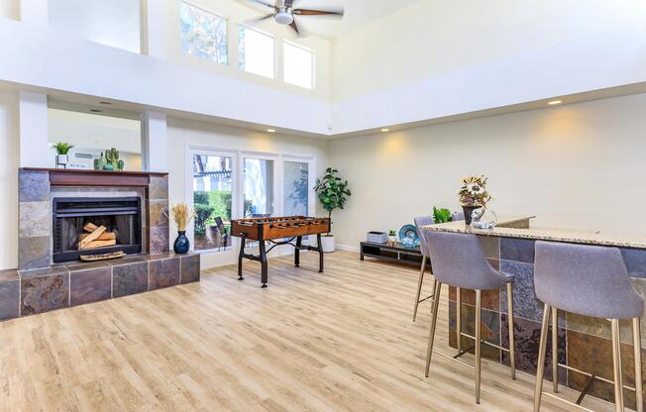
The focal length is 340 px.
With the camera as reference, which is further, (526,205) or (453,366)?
(526,205)

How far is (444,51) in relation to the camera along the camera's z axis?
17.8ft

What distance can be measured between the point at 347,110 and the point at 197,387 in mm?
5520

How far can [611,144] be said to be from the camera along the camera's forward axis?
4.28 metres

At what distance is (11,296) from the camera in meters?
3.52

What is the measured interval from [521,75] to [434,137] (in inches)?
69.2

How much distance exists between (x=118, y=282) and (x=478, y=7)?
635 centimetres

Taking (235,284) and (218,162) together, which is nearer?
(235,284)

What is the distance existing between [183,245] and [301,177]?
3168 mm

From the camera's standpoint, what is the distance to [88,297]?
3.97 metres

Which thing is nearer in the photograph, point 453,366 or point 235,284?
point 453,366

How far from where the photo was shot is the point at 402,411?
6.70ft

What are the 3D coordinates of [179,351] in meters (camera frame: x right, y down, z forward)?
(-1.19, 1.21, 2.80)

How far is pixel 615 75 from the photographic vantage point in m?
3.79

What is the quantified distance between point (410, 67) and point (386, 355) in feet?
16.0

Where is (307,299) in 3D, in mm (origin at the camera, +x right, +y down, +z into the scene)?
(-189, 1151, 4133)

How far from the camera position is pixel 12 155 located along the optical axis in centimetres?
414

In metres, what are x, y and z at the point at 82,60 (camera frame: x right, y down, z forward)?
(-2.91, -1.76, 4.07)

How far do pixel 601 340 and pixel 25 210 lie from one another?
5.57 m

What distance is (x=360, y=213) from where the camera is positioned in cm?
729

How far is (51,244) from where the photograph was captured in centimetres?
420

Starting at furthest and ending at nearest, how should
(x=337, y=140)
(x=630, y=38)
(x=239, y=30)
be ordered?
1. (x=337, y=140)
2. (x=239, y=30)
3. (x=630, y=38)

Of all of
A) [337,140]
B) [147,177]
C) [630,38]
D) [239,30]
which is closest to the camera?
[630,38]
